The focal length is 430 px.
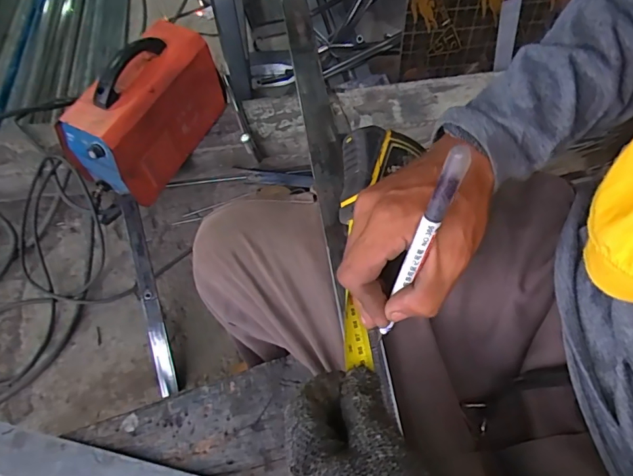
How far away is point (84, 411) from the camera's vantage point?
0.807 meters

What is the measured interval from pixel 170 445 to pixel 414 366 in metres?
0.254

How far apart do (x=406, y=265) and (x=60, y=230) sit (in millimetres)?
988

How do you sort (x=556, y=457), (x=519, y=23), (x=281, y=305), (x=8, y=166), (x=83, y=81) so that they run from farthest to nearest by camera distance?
(x=83, y=81) > (x=519, y=23) > (x=8, y=166) > (x=281, y=305) > (x=556, y=457)

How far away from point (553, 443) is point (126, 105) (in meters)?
0.798

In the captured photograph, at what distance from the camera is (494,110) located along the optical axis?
288mm

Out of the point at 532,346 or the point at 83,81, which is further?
the point at 83,81

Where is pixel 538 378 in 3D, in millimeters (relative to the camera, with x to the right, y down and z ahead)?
(167, 106, 326)

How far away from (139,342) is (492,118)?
0.819 meters

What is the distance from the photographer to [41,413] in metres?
0.808

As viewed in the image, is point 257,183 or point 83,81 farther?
point 83,81

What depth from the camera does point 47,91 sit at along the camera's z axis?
5.358 ft

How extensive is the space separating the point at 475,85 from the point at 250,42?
3.579 feet

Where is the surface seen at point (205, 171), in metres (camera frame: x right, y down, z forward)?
(-0.274, -0.163, 1.069)

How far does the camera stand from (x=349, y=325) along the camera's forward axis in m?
0.338

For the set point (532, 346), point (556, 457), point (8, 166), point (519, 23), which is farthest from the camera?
point (519, 23)

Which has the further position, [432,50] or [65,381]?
[432,50]

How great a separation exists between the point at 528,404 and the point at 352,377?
138 millimetres

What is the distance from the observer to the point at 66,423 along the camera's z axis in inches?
31.45

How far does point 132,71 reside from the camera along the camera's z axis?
2.662ft

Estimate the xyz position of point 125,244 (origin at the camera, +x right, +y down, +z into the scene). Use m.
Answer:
(-0.439, 0.014, 0.997)

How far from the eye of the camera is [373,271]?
27.3 centimetres

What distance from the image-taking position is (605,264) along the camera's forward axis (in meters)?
0.249
